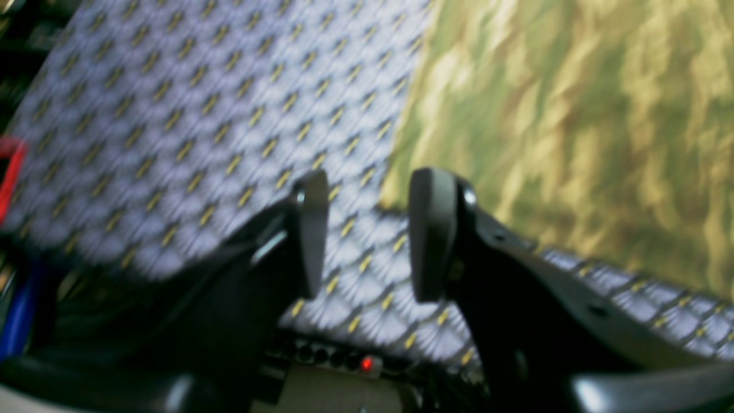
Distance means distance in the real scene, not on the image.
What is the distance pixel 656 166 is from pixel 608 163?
4.1 centimetres

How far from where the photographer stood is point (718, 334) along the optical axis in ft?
0.72

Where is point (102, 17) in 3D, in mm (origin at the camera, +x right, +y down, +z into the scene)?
(-231, -164, 261)

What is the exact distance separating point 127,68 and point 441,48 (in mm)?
258

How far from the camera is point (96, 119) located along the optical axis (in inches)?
9.26

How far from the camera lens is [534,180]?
9.34 inches

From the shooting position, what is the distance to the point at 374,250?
22.1 centimetres

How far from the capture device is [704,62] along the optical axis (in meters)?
0.27

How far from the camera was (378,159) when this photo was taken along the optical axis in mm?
239

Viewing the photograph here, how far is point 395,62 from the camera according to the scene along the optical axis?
0.26 m

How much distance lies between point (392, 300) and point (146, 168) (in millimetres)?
201

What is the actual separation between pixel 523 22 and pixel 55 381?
0.35 m

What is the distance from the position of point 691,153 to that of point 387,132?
0.25 meters

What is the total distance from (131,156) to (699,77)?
0.47 m

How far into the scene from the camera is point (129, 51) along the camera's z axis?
25.2cm

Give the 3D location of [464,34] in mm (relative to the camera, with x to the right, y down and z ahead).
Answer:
(79, -152, 269)

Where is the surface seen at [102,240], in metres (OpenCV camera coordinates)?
(-0.185, 0.021, 0.210)

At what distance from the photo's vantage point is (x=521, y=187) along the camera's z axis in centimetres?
23.5
